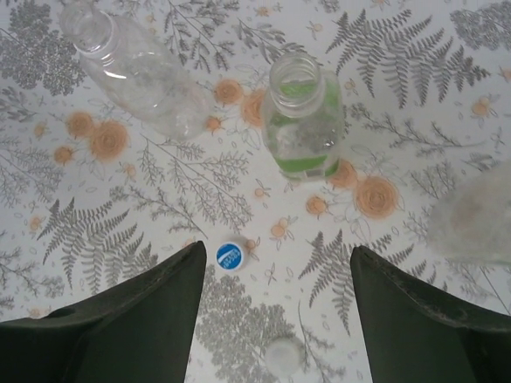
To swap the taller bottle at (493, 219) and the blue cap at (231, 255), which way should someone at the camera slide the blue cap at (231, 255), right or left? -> right
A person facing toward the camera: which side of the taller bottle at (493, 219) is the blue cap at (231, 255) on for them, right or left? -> right
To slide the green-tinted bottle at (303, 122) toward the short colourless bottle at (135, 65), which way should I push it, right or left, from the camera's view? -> left
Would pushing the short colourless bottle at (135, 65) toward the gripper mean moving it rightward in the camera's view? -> yes
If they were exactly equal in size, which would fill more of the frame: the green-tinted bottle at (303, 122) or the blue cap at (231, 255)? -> the green-tinted bottle
